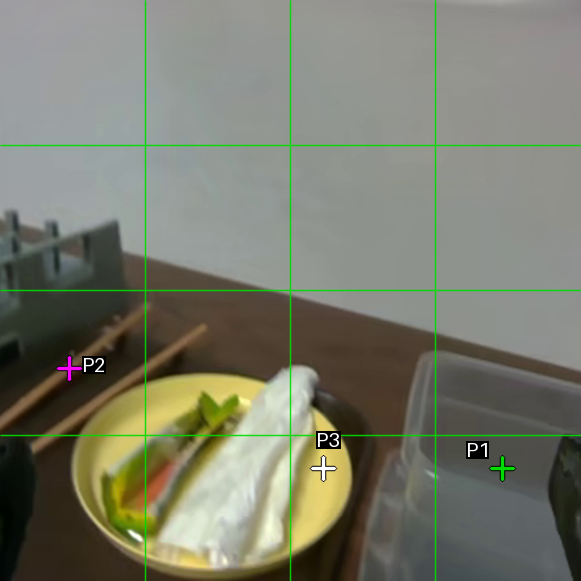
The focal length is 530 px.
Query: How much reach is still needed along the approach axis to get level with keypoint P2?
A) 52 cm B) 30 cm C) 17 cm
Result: B
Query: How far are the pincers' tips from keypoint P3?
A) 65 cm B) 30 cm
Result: B
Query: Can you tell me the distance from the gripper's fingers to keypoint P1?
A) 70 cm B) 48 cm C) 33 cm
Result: C
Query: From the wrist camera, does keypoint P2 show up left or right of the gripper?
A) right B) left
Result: B
